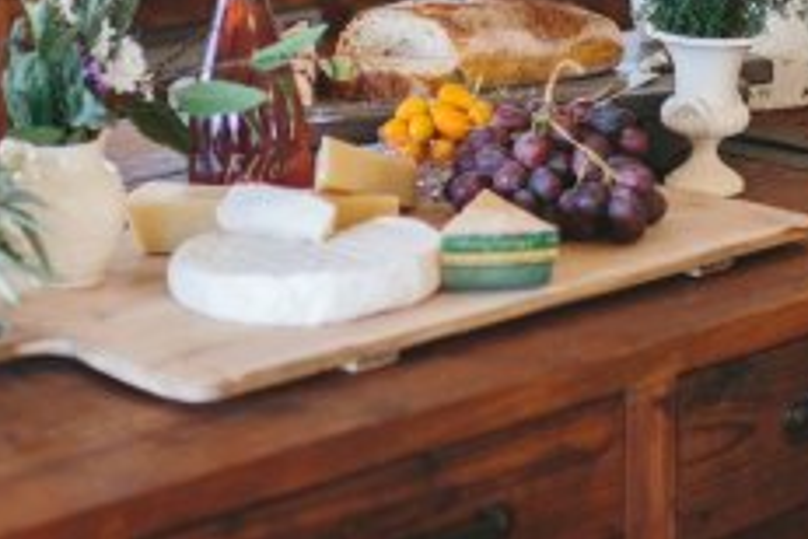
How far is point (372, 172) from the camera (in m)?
2.46
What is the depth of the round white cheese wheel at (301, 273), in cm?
213.1
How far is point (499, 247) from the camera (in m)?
2.21
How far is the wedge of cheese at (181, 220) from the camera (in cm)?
234.2
